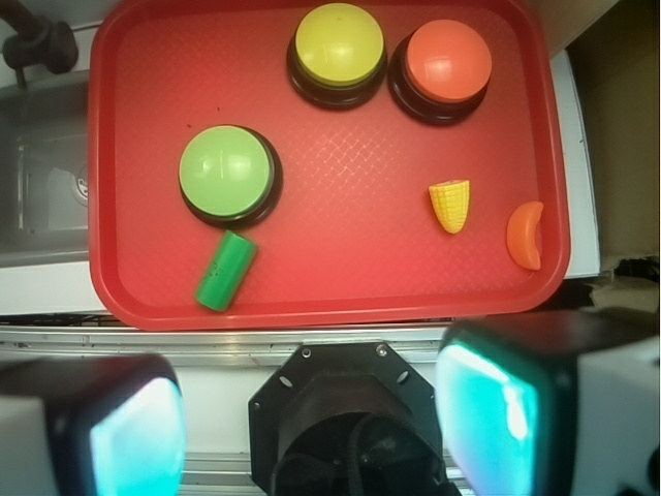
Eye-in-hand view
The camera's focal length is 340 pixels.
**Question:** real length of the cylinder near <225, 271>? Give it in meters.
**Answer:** 0.062 m

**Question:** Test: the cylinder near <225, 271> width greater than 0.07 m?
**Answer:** nope

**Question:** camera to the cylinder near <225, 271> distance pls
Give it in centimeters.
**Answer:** 26.9 cm

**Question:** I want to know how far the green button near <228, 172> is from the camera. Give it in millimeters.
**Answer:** 265 mm

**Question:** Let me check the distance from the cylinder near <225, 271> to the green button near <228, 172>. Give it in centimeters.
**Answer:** 7.8 cm

